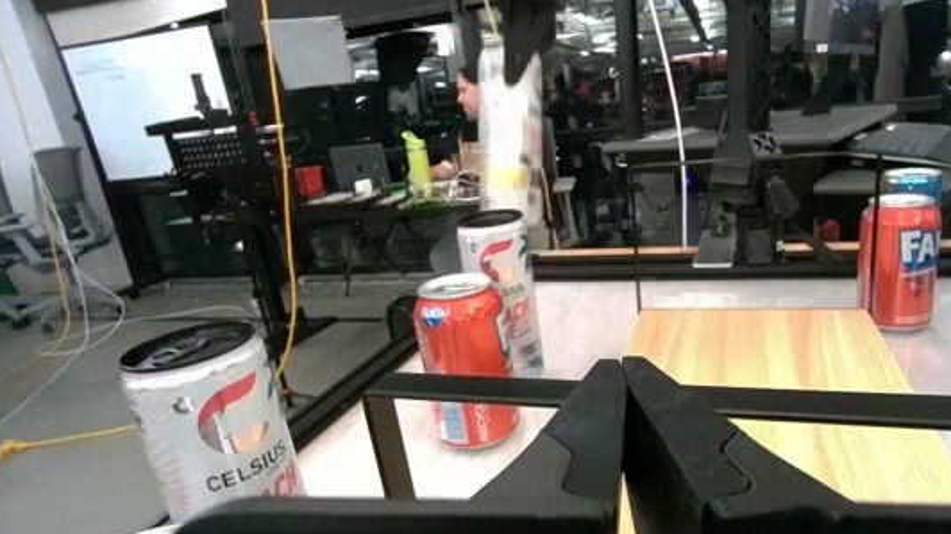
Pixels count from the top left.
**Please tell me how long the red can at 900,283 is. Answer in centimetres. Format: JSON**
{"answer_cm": 12.8}

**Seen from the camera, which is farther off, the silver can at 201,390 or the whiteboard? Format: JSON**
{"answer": "whiteboard"}

